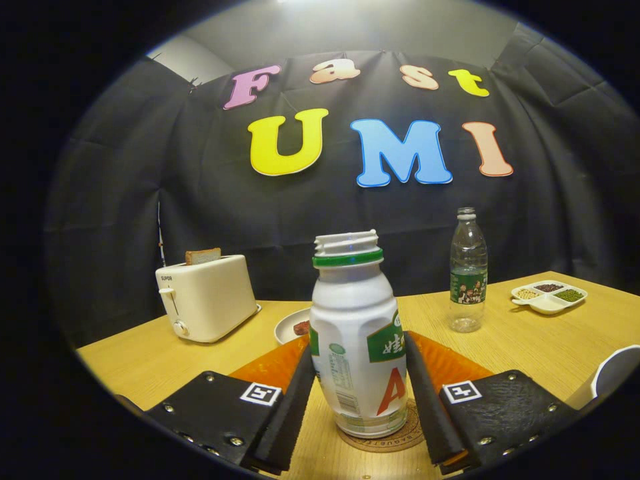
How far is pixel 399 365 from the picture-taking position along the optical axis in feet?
0.312

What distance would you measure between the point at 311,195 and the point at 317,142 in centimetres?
22.9

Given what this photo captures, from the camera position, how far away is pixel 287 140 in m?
0.728

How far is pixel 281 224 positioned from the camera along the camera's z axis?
2.348 ft

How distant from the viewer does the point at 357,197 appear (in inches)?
26.35

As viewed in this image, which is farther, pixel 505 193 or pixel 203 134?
pixel 203 134

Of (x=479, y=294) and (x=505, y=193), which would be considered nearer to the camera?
(x=479, y=294)

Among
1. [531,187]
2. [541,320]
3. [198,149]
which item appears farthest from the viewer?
[198,149]

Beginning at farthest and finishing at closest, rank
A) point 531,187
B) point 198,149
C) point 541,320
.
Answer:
1. point 198,149
2. point 531,187
3. point 541,320

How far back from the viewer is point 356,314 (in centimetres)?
9.5

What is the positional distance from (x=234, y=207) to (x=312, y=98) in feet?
1.921

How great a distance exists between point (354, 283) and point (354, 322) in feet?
0.071

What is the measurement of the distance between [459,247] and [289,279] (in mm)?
550

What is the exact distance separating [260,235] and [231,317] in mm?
387

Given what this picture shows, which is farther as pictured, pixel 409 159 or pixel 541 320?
pixel 409 159

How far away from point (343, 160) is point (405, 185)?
0.223 metres

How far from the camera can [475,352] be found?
200mm

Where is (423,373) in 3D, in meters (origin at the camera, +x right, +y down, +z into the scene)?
(0.045, 0.072, 0.076)

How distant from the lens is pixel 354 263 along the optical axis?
0.100 m

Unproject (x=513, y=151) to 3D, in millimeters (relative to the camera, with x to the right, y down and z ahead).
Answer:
(720, -422, 533)

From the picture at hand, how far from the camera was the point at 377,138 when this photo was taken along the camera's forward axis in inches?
26.03

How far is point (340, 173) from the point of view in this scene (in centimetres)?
68.3

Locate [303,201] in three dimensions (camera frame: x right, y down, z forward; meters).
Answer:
(-0.058, -0.145, 0.704)
